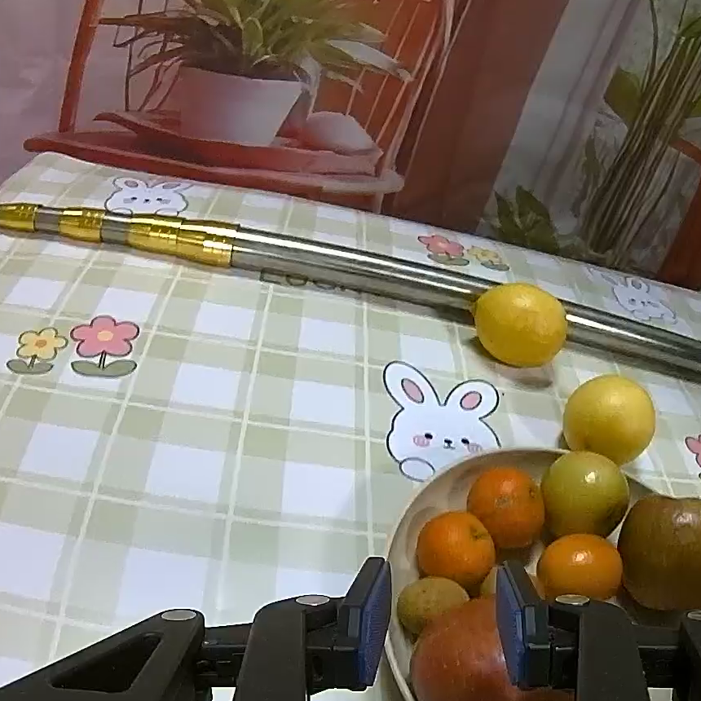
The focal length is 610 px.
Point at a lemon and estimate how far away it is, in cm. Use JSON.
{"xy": [521, 321], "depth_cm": 37.8}
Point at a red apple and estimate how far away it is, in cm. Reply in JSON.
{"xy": [461, 685], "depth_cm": 18.2}
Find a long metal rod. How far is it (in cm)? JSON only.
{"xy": [217, 244], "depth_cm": 37.6}
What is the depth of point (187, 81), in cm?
53.8
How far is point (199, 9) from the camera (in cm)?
48.2
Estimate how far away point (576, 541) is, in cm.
26.4
